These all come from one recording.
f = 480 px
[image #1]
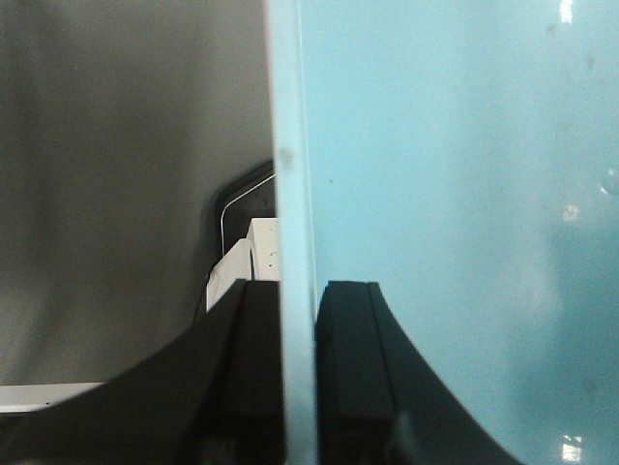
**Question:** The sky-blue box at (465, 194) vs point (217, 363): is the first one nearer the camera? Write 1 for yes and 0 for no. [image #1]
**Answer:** 0

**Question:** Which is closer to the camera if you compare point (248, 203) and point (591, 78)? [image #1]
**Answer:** Point (591, 78)

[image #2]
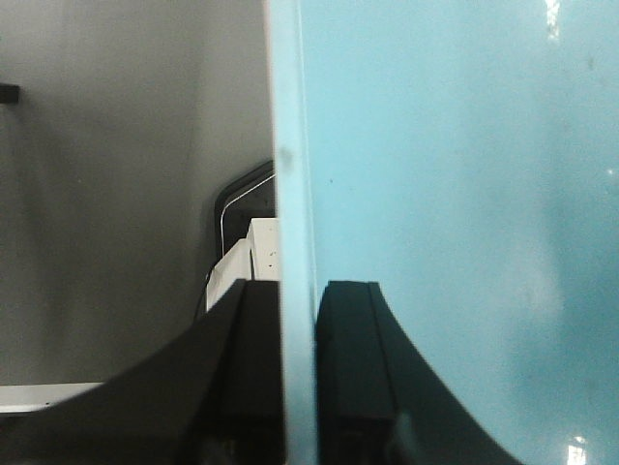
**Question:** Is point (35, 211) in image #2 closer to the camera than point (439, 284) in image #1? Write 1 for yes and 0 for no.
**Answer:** 0

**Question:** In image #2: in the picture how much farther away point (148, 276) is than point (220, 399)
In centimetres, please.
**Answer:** About 97.4 centimeters

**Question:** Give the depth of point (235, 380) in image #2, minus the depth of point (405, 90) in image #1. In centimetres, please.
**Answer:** -11.0 centimeters

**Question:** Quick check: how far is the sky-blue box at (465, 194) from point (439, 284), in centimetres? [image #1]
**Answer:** About 3.7 centimeters

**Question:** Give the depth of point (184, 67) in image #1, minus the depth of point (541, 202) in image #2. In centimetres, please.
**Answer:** 81.1 centimeters

